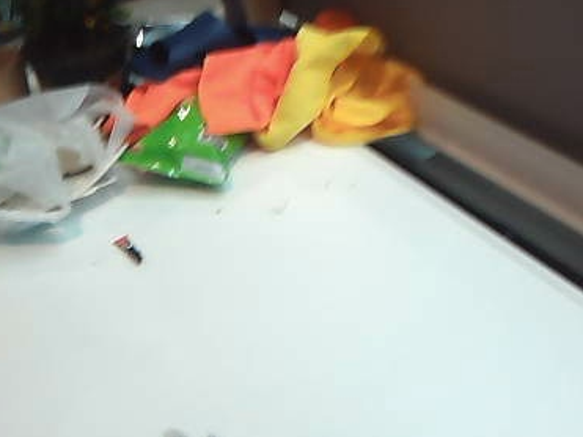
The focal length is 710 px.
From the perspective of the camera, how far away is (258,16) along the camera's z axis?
1139 millimetres

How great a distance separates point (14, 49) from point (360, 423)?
730 mm

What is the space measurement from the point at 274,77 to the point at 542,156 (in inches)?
13.91

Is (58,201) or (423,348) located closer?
(423,348)

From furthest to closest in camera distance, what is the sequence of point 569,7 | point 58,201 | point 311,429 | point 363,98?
point 363,98 → point 58,201 → point 569,7 → point 311,429

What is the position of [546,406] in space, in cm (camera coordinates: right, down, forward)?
(21.1, 15.5, 61.7)

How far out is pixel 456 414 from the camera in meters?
0.62

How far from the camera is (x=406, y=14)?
0.91 m

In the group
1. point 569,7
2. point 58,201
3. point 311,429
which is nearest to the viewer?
point 311,429

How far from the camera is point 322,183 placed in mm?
877

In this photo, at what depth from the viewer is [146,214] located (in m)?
0.86

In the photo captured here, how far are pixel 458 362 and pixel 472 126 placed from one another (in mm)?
329

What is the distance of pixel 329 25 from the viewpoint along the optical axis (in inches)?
40.20

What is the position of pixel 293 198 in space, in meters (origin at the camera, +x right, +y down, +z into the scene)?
(0.002, -0.024, 0.858)

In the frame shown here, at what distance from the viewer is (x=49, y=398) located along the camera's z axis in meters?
0.67

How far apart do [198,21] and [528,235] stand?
1.792 feet

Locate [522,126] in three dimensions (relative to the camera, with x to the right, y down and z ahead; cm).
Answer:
(26.9, -10.8, 83.8)

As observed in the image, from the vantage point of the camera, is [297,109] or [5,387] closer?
[5,387]

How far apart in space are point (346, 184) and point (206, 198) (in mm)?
172

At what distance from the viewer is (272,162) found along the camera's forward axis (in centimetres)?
92.0

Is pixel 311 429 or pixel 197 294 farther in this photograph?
pixel 197 294

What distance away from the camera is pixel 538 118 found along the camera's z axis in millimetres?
814

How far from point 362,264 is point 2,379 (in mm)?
373
